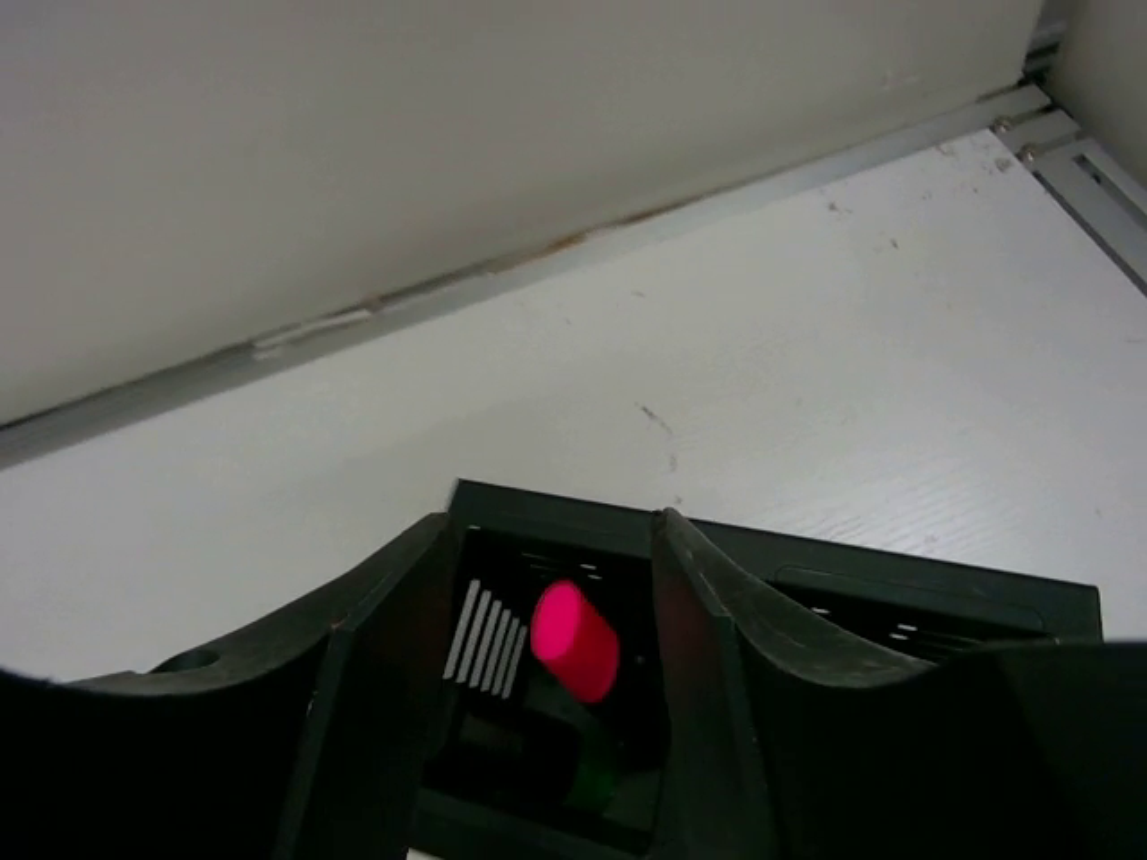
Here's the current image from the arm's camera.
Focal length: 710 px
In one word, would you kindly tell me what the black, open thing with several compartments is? Tray
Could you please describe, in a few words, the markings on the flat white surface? Scattered dark scuffs and specks
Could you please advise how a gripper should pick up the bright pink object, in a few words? Grip it gently by its sides
